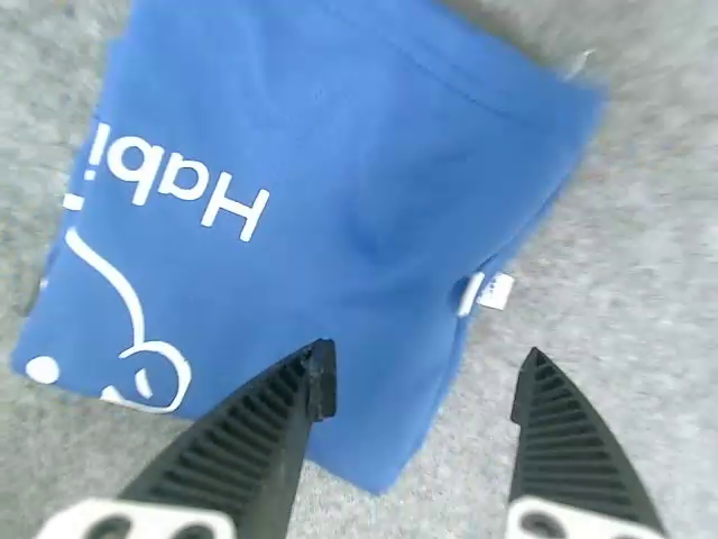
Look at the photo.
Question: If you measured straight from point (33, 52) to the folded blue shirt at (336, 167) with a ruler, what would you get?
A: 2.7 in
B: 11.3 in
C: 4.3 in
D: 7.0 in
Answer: C

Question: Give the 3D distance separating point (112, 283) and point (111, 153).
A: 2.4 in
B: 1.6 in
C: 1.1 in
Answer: B

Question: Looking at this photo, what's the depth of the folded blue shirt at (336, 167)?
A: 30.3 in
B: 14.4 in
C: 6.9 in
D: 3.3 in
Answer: C

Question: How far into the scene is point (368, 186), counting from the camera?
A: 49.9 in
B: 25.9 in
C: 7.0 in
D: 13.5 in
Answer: C

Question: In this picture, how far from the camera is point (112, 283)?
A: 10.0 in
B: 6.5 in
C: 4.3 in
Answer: B

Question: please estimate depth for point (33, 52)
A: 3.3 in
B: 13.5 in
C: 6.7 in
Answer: C

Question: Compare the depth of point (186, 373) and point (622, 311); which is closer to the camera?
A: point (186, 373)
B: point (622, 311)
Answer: A

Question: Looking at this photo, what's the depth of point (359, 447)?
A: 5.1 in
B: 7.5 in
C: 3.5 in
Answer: B

